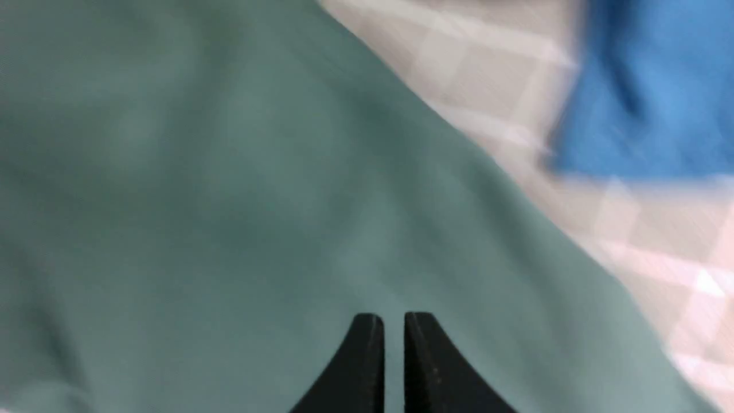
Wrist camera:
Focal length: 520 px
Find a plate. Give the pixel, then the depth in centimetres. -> No plate in view.
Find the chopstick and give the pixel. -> Not in frame.
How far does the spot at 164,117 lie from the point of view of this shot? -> 18.1 centimetres.
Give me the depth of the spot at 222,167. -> 18.1 centimetres.
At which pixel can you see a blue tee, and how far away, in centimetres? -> 647,86, 19.4 centimetres
